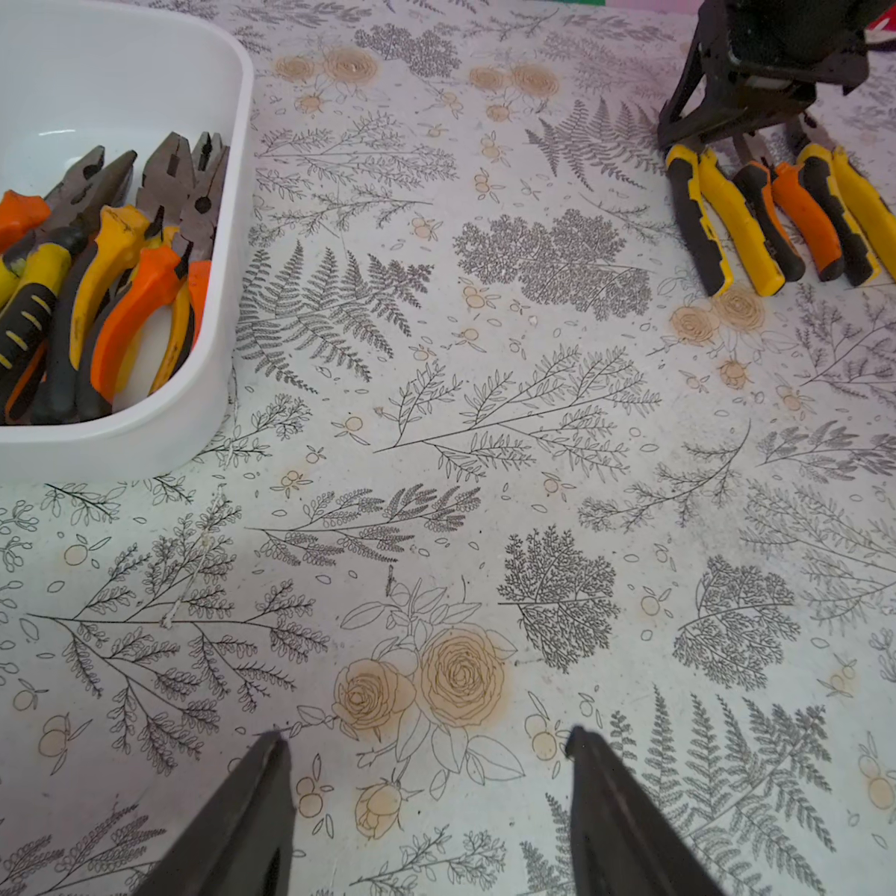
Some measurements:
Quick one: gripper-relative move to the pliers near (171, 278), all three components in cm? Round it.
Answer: 13 cm left, then 6 cm up, then 18 cm forward.
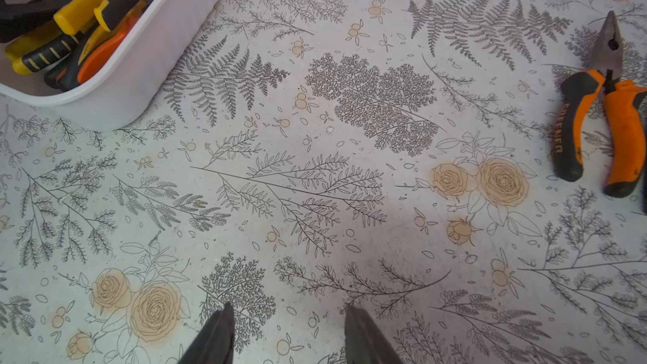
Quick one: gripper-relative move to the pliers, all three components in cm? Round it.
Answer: 24 cm right, then 5 cm up, then 17 cm forward.
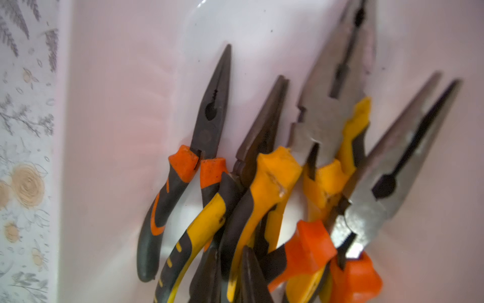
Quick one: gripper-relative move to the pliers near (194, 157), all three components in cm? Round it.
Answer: 3 cm left, then 4 cm up, then 3 cm forward.
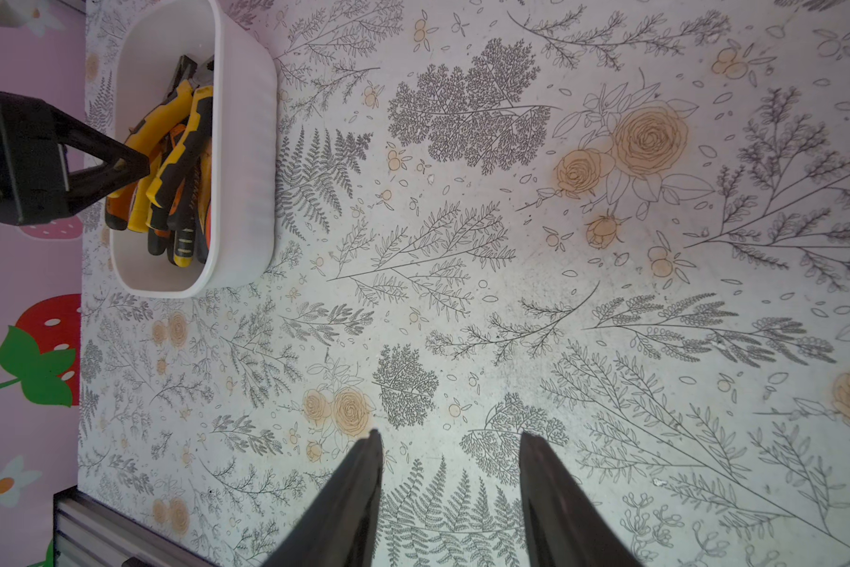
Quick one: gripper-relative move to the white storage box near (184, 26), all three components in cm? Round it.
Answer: 25 cm left, then 15 cm up, then 31 cm forward.
